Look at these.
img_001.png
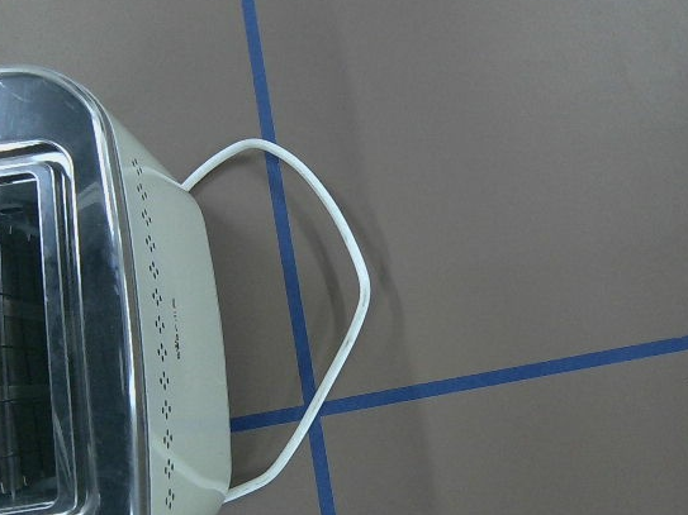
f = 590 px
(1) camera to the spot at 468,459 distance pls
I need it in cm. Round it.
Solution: 40
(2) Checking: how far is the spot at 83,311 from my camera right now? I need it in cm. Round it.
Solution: 25
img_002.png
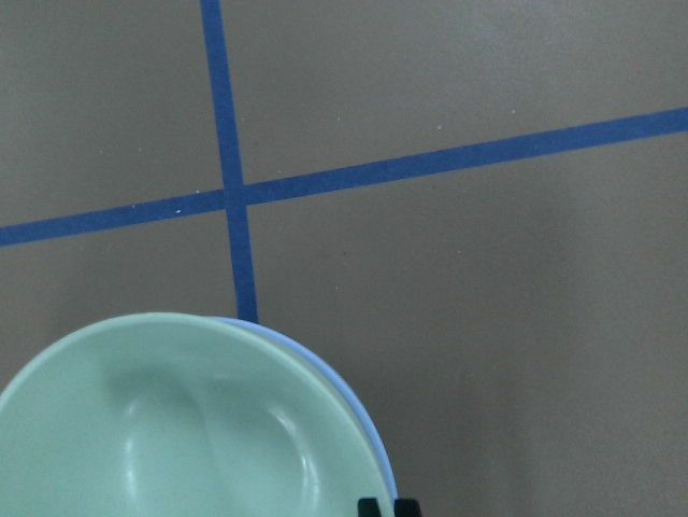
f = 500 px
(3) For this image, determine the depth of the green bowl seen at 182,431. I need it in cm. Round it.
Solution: 20
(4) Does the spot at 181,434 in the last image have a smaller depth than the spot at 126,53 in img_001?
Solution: Yes.
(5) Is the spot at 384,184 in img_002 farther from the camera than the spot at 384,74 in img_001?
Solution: No.
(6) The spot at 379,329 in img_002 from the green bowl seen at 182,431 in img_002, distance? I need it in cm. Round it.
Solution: 9
